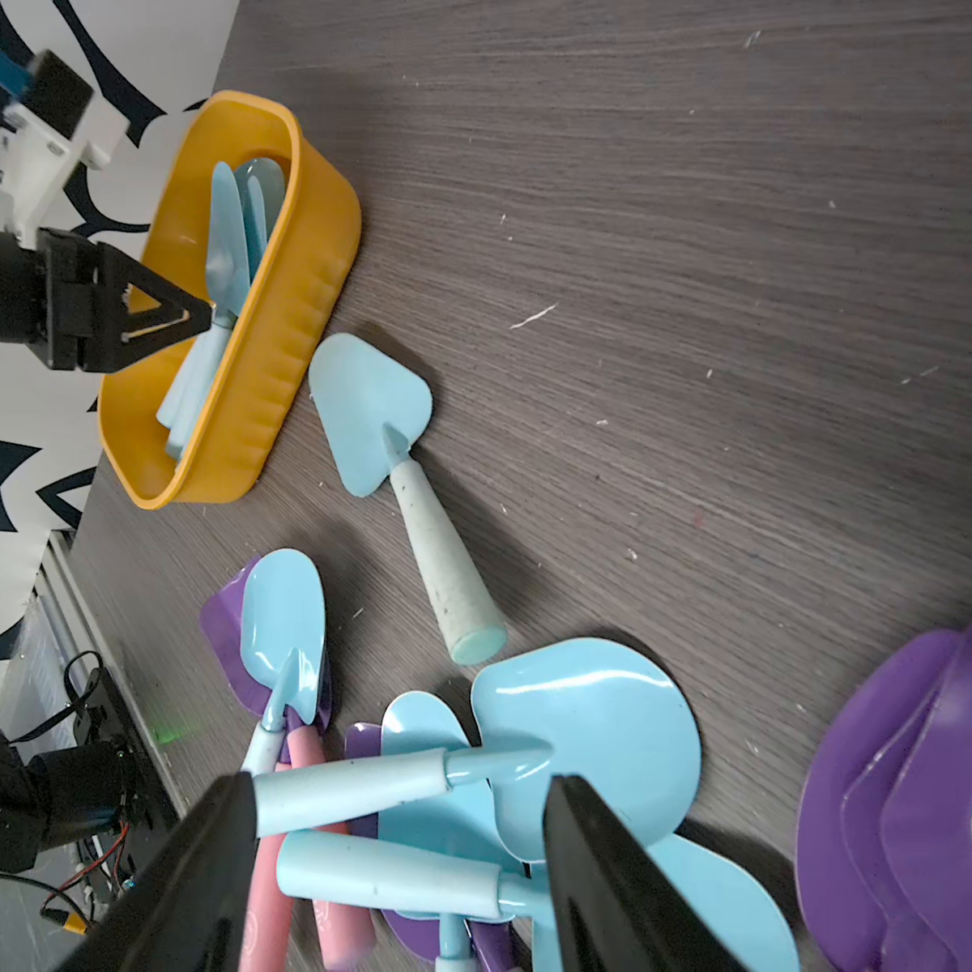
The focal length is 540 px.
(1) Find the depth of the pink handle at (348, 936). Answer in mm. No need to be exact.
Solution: 246 millimeters.
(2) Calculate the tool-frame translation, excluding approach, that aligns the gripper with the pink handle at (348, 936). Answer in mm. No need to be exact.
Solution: Left: 28 millimeters, then down: 191 millimeters.
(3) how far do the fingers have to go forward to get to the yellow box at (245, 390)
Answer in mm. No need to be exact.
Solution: 255 millimeters.
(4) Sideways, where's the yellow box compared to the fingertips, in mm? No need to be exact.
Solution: Left: 100 millimeters.
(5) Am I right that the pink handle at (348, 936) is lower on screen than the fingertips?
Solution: Yes.
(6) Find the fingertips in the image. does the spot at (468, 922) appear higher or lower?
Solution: Lower.
